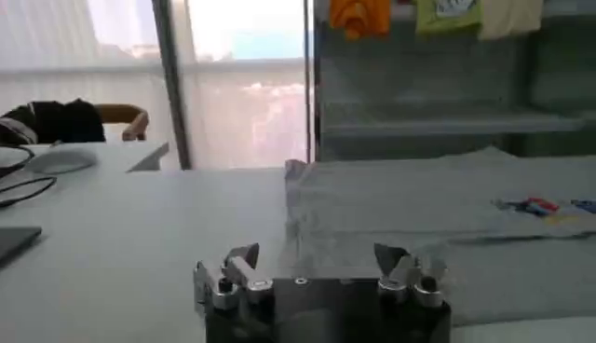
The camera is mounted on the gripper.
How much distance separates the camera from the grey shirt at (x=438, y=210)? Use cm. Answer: 36.9 cm
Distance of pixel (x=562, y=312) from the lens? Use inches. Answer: 8.7 in
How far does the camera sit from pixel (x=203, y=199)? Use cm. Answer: 41.3 cm
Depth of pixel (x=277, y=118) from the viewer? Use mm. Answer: 1614 mm
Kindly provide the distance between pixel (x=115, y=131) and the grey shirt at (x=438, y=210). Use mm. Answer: 1753 mm
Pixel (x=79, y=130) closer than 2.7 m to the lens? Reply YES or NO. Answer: YES
